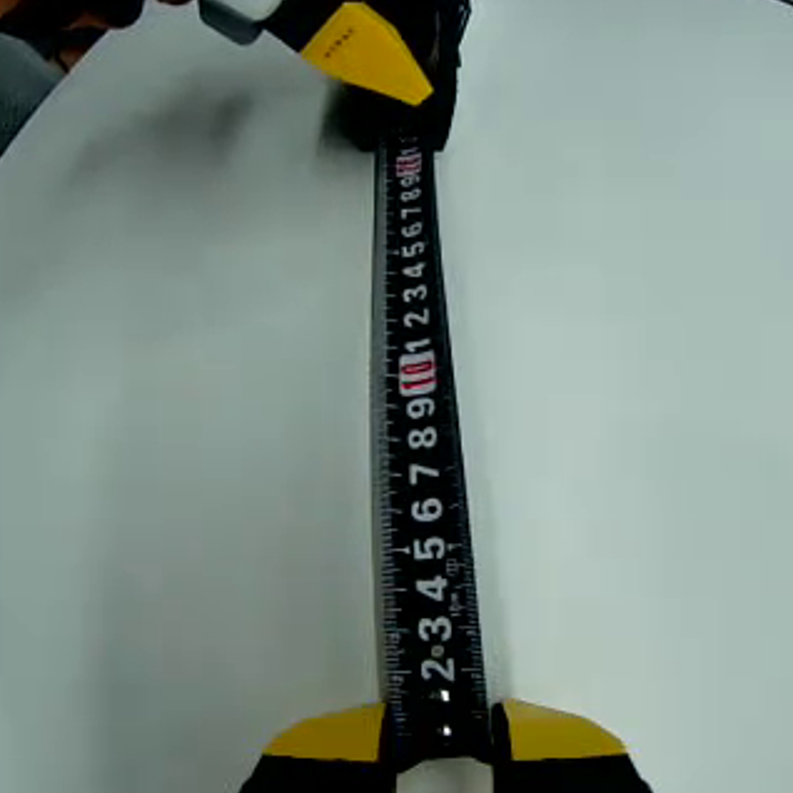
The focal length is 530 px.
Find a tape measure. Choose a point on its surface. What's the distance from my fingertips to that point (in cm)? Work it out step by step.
Where the fingertips would meet: pixel (466, 697), depth ≈ 12.5 cm
Tape measure: pixel (437, 706), depth ≈ 11.0 cm
Forward = object depth − fingertip depth = 11.0 − 12.5 = -1.5 cm
Right of the fingertips ≈ -0.7 cm
Down from the fingertips ≈ -0.5 cm
Total distance = √(forward² + right² + down²) = √((-1.5)² + (-0.7)² + (-0.5)²) = 1.7 cm
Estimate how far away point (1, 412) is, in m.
0.15
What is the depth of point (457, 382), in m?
0.16
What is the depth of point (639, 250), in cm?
18.9
